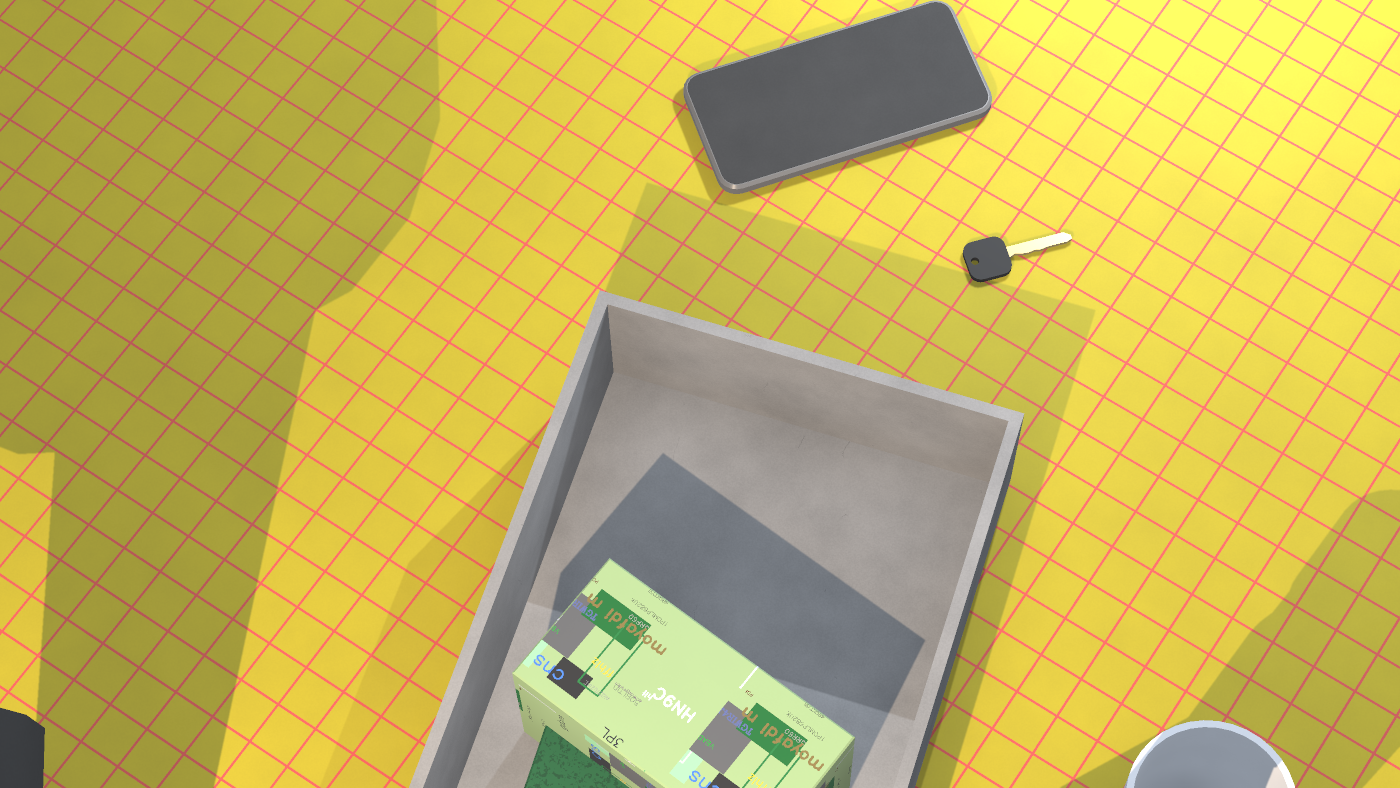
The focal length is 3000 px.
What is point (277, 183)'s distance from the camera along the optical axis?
1.474 meters

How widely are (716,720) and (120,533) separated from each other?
0.314m

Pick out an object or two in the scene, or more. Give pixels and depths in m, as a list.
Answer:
- key (1000, 254): 1.449 m

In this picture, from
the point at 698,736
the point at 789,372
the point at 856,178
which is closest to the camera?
the point at 698,736

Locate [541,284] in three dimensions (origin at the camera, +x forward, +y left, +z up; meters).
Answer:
(1.449, 0.077, 0.053)

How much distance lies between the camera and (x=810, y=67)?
1.488 meters

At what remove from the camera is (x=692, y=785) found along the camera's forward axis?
1.256 metres

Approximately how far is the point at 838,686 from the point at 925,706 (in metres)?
0.087

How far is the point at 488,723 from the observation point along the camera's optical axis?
1.353 meters

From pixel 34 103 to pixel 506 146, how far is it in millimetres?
238

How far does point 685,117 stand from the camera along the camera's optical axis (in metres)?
1.487

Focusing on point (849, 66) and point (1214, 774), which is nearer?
point (1214, 774)

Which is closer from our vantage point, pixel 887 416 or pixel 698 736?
pixel 698 736

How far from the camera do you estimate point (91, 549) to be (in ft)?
4.572

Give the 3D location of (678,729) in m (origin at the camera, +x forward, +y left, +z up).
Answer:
(1.266, 0.009, -0.142)

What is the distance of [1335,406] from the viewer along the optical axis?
1416mm

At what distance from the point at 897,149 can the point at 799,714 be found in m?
0.335

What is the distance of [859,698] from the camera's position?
4.447ft
